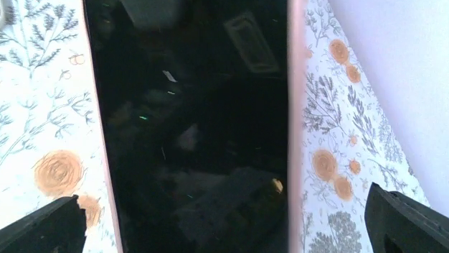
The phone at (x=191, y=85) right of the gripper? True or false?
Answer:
False.
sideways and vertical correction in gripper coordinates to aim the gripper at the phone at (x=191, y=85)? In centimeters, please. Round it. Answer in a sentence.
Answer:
To center the phone at (x=191, y=85) on the tool axis, the gripper moves 1 centimeter to the left and 3 centimeters up.
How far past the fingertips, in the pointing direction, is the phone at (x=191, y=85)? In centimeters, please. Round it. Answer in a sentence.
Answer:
Counting only the direction the gripper points, the phone at (x=191, y=85) is ahead of the jaw tips by 2 centimeters.
